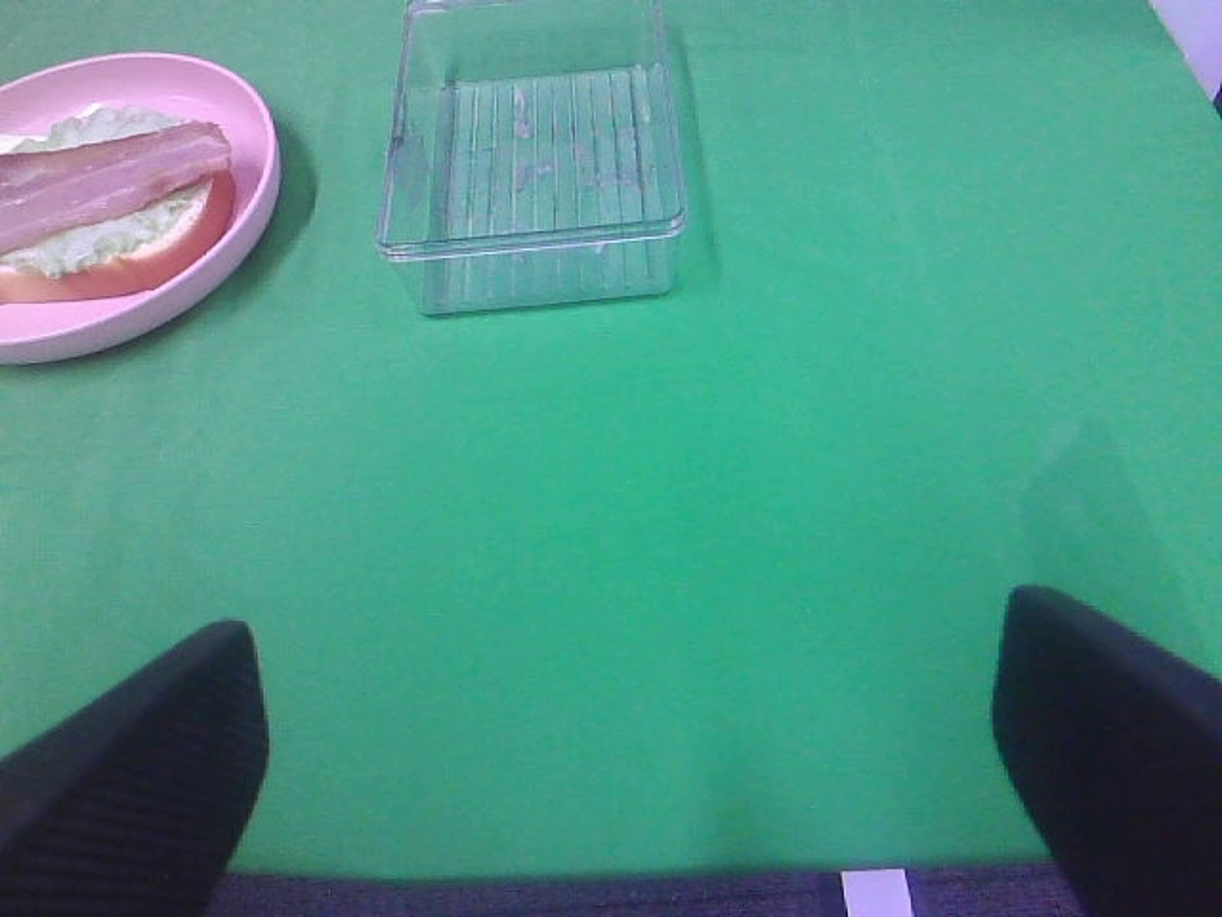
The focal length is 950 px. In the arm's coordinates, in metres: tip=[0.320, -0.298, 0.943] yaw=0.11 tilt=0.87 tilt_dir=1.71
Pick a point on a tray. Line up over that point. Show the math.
Tray: pixel (533, 184)
Where the gripper would land: (619, 846)
Offset right in the image ≈ -0.041 m
Offset up in the image ≈ 0.310 m
Image right, in the arm's axes = (cos(yaw), sin(yaw)) = (cos(0.11), sin(0.11)) = (0.994, 0.110)
Image up, in the arm's axes = (-sin(yaw), cos(yaw)) = (-0.110, 0.994)
Move = offset right × image right + offset up × image up = -0.041 × (0.994, 0.110) + 0.310 × (-0.110, 0.994) = (-0.075, 0.304) m
New position = tip + move = (0.320, -0.298) + (-0.075, 0.304) = (0.245, 0.006) m
Distance to move = √((-0.075)² + 0.304²) = 0.313 m
Lined up to begin with (within 0.02 m)? 0.313 ≥ 0.02, so no
